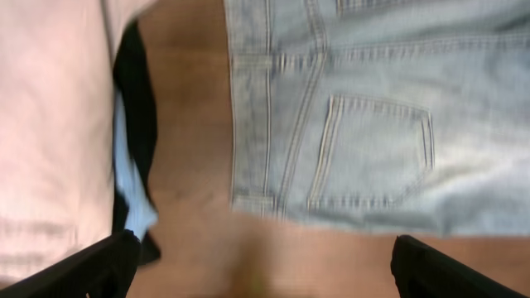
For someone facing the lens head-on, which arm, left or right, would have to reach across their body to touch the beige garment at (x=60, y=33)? left
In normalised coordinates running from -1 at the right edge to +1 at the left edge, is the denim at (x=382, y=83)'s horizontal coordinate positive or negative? negative
